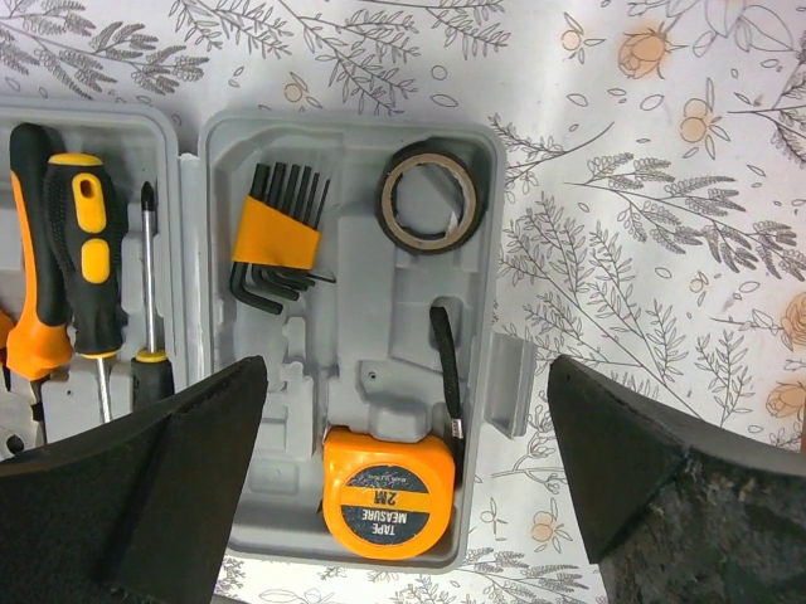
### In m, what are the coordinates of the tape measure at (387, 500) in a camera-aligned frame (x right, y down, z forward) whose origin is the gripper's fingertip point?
(-0.008, 0.067, 0.070)

